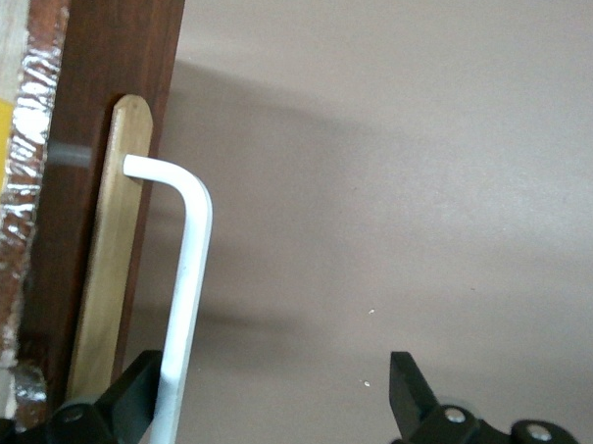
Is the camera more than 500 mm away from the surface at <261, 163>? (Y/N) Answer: N
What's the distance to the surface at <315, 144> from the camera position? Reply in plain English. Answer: From the lens, the surface at <315, 144> is about 281 mm away.
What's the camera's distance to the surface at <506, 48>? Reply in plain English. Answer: Along the camera's viewing axis, the surface at <506, 48> is 277 mm out.
